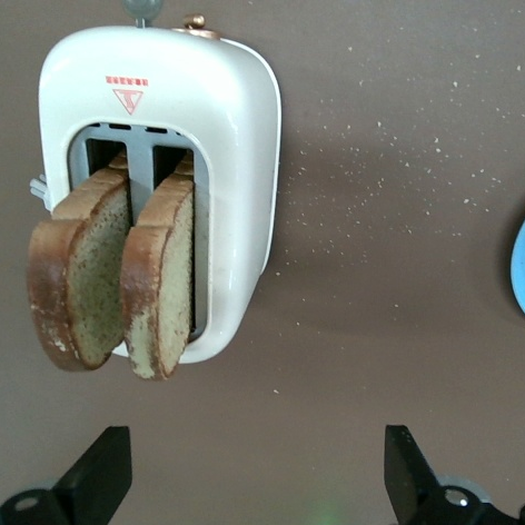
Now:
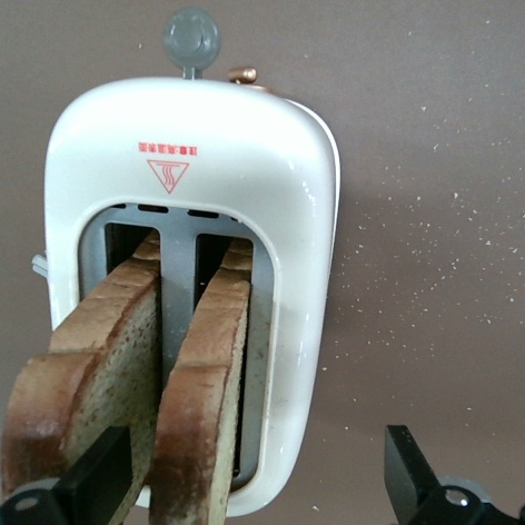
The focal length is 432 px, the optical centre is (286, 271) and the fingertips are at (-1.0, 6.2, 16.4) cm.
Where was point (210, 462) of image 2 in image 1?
[156, 280]
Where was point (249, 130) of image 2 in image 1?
[184, 66]
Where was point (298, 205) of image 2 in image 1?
[223, 122]
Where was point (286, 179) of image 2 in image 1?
[212, 103]
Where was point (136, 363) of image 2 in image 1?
[113, 239]
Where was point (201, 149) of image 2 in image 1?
[151, 81]
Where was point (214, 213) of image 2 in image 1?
[163, 129]
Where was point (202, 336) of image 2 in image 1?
[154, 210]
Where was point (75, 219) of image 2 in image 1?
[63, 135]
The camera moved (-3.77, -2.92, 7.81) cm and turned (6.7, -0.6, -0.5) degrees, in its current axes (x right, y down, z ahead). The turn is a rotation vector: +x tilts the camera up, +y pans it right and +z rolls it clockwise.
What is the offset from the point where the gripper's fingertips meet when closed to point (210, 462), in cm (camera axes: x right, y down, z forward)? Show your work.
In image 1: (156, 280)
Lens distortion: small
Corrected for the turn = (156, 280) rotated by (-6.7, 0.6, 0.5) degrees = (159, 330)
Parallax in y = 330 - 462 = -132 px
Pixels from centre = 330 - 271 = 59 px
Depth = (focal length * move down - pixels from centre * move ahead) / parallax = (432 * (-2.92) - 59 * 7.81) / (-132) = (-1261.44 - 460.79) / (-132) = -1722.23 / (-132) = 13.0 cm
Right of the camera = (x - centre x) * depth / focal length = (210 - 286) * 13.0 / 432 = -2.3 cm
Down from the camera = (y - centre y) * depth / focal length = (462 - 271) * 13.0 / 432 = 5.7 cm
From the fingertips = (right, down, depth) - fingertips = (-2.3, 5.7, 13.0) - (-1.0, 6.2, 16.4) = (-1.3, -0.5, -3.4) cm
Between the fingers? maybe
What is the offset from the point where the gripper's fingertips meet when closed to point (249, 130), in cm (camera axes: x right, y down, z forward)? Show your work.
In image 1: (184, 66)
Lens distortion: small
Corrected for the turn = (184, 66) rotated by (-6.7, 0.6, 0.5) degrees = (195, 124)
Parallax in x = 195 - 249 = -54 px
Pixels from centre = 195 - 286 = -91 px
Depth = (focal length * move right - pixels from centre * move ahead) / parallax = (432 * (-3.77) - (-91) * 7.81) / (-54) = (-1628.64 - (-710.71)) / (-54) = -917.93 / (-54) = 17.0 cm
Right of the camera = (x - centre x) * depth / focal length = (249 - 286) * 17.0 / 432 = -1.5 cm
Down from the camera = (y - centre y) * depth / focal length = (130 - 271) * 17.0 / 432 = -5.5 cm
From the fingertips = (right, down, depth) - fingertips = (-1.5, -5.5, 17.0) - (-1.0, 6.2, 16.4) = (-0.5, -11.7, 0.6) cm
Between the fingers? no
